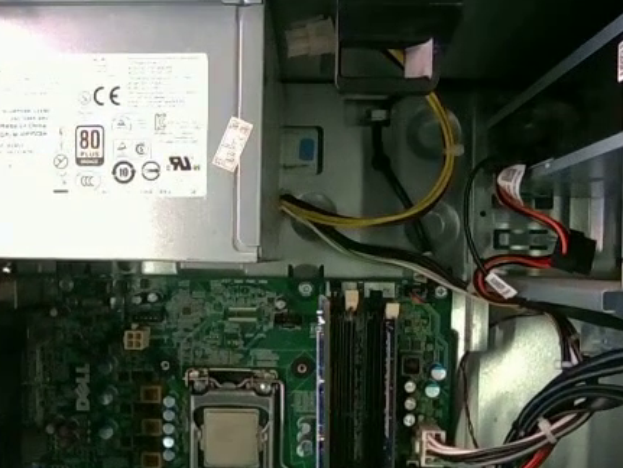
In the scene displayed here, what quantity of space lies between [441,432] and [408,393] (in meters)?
0.027

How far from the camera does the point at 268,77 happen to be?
188 mm

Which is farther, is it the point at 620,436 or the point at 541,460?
the point at 620,436

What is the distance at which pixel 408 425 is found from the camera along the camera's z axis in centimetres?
29.6

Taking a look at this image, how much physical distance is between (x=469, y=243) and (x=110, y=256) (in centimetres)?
20.0

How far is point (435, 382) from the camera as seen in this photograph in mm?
305

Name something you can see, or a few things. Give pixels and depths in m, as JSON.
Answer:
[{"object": "processor socket", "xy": [227, 439], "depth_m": 0.300}]

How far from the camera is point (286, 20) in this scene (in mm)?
212

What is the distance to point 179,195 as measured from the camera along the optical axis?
0.556 feet

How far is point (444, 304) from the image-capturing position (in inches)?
12.23

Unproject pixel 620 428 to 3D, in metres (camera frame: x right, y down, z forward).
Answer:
(0.178, 0.112, 0.326)

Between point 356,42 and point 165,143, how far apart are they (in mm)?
64

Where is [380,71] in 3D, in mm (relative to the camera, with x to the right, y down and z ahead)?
(21, -49, 178)

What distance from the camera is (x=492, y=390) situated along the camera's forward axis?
0.322 metres

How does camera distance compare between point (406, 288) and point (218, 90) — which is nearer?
point (218, 90)

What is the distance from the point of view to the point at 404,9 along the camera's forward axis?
172mm

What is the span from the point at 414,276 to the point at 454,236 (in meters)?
0.034

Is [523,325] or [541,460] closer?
[541,460]
